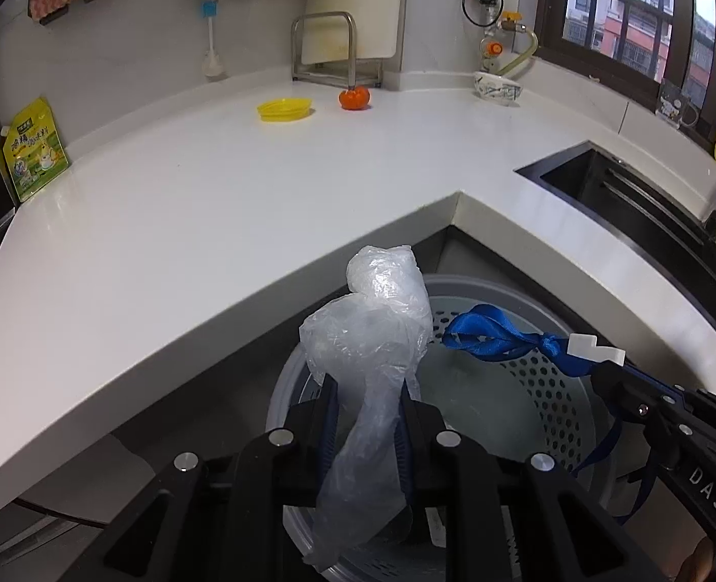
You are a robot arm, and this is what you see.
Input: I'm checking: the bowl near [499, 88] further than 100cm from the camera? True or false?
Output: False
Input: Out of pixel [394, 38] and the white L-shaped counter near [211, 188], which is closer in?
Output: The white L-shaped counter near [211, 188]
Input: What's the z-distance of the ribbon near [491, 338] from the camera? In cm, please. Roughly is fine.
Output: Around 18cm
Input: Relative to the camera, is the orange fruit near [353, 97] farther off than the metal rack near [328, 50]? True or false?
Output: False
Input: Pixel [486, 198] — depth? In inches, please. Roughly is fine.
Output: Around 9in
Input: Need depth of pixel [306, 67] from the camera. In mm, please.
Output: Around 576mm
